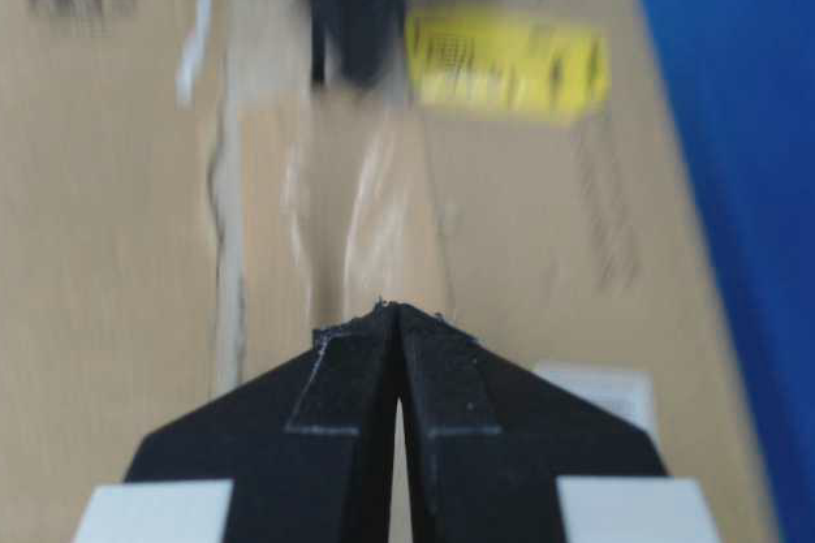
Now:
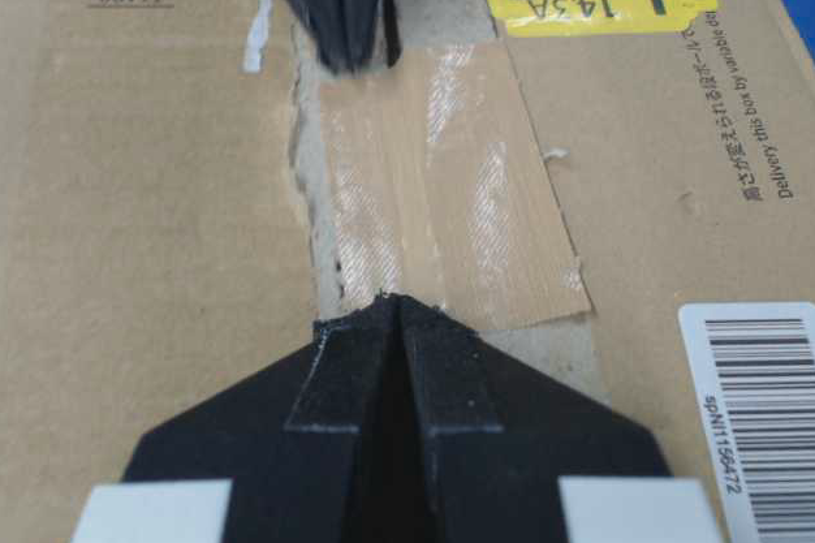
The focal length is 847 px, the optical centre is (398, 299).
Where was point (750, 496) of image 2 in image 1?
hidden
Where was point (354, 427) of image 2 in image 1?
on the gripper
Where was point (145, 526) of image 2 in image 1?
on the gripper
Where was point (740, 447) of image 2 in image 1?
hidden
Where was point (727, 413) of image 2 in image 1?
hidden
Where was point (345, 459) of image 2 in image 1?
on the gripper
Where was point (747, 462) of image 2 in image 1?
hidden
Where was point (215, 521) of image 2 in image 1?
on the gripper
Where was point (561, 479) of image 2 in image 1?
on the gripper
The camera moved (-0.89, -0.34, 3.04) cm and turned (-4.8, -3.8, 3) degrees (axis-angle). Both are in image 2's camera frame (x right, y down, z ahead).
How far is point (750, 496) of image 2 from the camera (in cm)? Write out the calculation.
Same point in image 1: hidden, so can't triangulate
Depth ≈ 15.8 cm
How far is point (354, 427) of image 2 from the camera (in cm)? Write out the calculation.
Same point in image 1: it moves with the camera, so can't triangulate
Depth ≈ 9.3 cm
